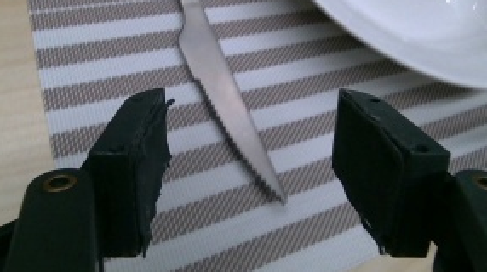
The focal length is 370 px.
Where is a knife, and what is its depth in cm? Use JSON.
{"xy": [200, 45], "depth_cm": 19.8}
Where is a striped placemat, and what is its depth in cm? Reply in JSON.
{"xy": [242, 249], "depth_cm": 15.5}
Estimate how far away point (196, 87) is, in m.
0.19
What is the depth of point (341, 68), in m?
0.22
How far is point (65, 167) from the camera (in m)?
0.15
